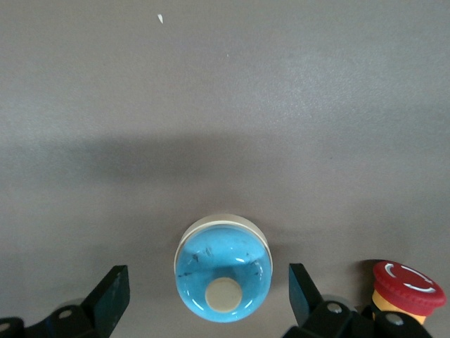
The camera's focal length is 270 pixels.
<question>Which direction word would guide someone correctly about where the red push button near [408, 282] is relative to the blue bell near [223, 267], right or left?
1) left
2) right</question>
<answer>2</answer>
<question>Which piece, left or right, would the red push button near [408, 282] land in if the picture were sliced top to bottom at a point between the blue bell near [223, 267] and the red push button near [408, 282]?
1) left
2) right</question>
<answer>2</answer>
